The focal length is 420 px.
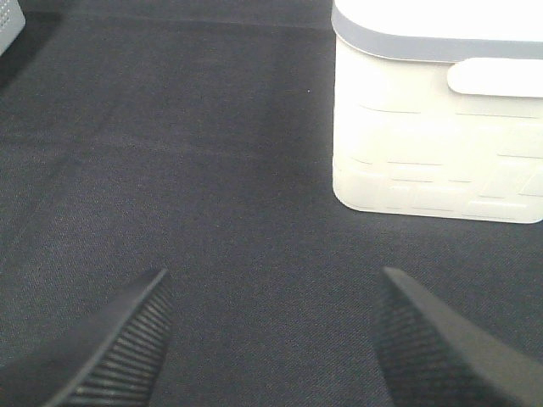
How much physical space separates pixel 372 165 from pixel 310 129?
16.1 cm

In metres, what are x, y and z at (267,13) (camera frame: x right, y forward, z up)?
(-0.007, 0.689, 0.283)

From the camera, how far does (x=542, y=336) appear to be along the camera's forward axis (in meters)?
0.358

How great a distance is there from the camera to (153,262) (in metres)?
0.413

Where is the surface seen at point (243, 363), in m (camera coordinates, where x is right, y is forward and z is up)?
(-0.023, 0.351, -0.144)

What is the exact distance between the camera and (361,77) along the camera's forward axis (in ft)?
1.009

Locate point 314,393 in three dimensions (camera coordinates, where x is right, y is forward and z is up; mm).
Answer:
(33, 335, -160)

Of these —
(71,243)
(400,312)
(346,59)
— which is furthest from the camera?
(71,243)

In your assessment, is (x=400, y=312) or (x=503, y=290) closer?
(x=400, y=312)

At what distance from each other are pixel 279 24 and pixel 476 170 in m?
0.421

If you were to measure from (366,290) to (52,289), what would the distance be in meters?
0.290

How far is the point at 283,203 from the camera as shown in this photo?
455mm

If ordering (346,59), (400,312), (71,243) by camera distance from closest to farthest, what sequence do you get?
(400,312)
(346,59)
(71,243)

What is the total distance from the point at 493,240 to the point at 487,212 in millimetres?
29

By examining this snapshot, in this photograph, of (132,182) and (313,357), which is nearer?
(313,357)

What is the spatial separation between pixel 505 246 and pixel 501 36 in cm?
23.0

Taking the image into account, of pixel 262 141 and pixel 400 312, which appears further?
pixel 262 141

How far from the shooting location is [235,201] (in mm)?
456

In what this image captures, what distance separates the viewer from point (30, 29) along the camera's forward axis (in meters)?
0.675

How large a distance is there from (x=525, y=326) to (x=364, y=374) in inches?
5.75

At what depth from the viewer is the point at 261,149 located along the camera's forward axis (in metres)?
0.504

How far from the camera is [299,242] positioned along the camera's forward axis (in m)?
0.424

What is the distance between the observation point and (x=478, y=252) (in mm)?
411
